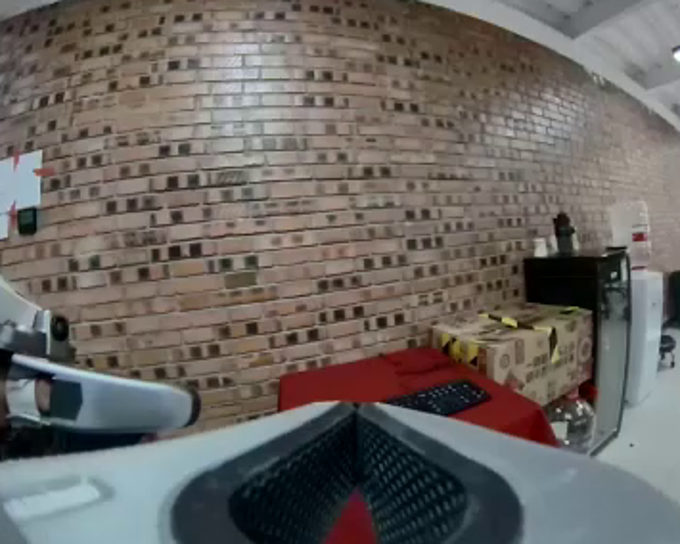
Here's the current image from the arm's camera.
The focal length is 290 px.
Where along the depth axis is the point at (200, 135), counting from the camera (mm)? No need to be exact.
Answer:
approximately 932 mm
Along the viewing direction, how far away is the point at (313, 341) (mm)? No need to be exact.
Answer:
approximately 1074 mm
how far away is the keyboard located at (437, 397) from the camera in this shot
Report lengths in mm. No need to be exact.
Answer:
approximately 699 mm
